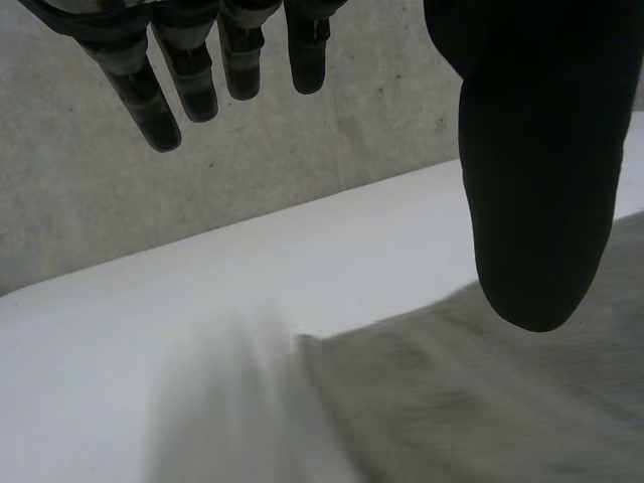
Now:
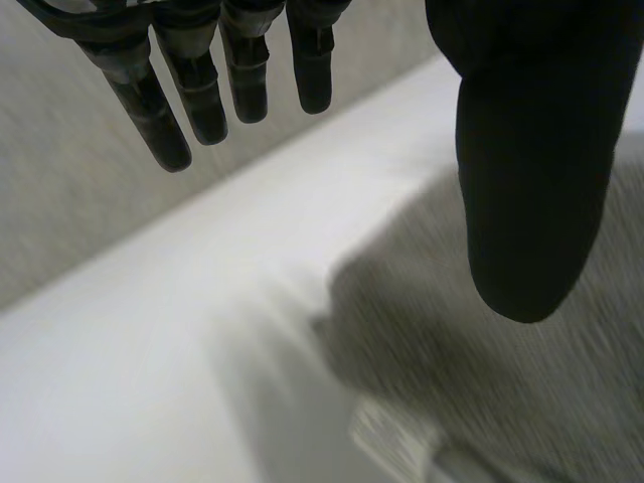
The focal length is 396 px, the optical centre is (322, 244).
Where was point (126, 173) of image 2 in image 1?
[261, 161]
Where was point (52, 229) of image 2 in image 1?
[185, 194]
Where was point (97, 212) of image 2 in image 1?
[225, 189]
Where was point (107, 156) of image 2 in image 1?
[250, 142]
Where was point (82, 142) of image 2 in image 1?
[234, 124]
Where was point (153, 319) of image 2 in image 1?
[276, 289]
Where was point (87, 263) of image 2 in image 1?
[202, 232]
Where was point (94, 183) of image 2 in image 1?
[232, 163]
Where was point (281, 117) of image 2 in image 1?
[406, 146]
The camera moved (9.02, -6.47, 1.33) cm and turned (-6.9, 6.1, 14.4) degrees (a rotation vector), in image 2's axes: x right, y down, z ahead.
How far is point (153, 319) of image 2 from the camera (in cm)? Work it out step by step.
Match in image 1: (276, 289)
Lens distortion: small
Without the rotation = (276, 289) rotated by (6.9, -6.1, -14.4) degrees = (240, 257)
Disparity in x = 240 - 153 = 87 px
Pixels from centre = 240 - 322 = -82 px
Depth = (focal length · move right - pixels from centre · move ahead) / disparity = (396 · 9.02 - (-82) · 1.33) / 87 = (3571.92 - (-109.06)) / 87 = 3680.98 / 87 = 42.3 cm
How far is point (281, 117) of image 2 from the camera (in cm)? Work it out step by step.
Match in image 1: (406, 146)
Lens distortion: small
Without the rotation = (406, 146) rotated by (6.9, -6.1, -14.4) degrees = (332, 82)
Disparity in x = 332 - 281 = 51 px
Pixels from centre = 332 - 322 = 10 px
Depth = (focal length · move right - pixels from centre · move ahead) / disparity = (396 · 9.02 - 10 · 1.33) / 51 = (3571.92 - 13.3) / 51 = 3558.62 / 51 = 69.8 cm
